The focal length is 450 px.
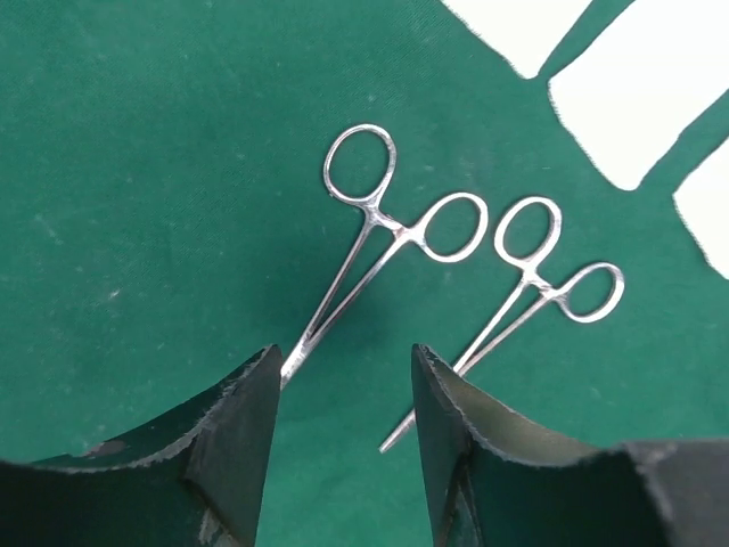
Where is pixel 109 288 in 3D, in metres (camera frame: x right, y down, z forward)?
(-0.094, 0.004, 0.158)

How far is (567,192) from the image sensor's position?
0.171 m

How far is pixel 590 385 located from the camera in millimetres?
205

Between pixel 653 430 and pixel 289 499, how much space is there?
182 millimetres

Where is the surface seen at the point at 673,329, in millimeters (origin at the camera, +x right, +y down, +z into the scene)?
(138, 24, 201)

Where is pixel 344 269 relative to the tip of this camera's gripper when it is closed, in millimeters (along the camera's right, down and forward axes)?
(-2, -27, 20)

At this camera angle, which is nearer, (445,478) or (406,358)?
(445,478)

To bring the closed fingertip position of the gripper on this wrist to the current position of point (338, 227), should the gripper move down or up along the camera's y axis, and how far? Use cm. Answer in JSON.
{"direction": "up", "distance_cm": 4.3}

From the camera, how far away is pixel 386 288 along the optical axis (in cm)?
17.4

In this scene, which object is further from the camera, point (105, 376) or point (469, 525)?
point (105, 376)

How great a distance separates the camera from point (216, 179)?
0.151 meters

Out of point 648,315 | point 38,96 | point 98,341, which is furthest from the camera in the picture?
point 648,315

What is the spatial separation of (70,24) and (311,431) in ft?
0.546

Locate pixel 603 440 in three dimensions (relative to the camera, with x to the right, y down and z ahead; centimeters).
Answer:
(11.5, 8.1, 21.8)

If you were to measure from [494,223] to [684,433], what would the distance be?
16.0cm

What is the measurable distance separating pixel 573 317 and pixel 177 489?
0.172m

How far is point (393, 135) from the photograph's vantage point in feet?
0.508

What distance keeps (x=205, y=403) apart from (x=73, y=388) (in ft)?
0.363

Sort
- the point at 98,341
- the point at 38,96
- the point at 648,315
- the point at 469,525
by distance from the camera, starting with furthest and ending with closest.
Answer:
1. the point at 648,315
2. the point at 98,341
3. the point at 38,96
4. the point at 469,525

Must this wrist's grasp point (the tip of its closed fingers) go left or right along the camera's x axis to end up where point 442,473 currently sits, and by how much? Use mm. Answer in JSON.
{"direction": "right", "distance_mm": 23}

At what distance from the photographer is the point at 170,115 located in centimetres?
14.3

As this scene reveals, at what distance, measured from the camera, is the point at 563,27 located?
15.1cm

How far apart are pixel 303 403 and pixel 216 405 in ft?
0.318

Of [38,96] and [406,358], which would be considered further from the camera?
[406,358]

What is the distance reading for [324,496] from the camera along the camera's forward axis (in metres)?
0.204

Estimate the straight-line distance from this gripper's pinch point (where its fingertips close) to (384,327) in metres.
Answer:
0.034

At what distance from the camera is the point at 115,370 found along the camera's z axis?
0.555 feet
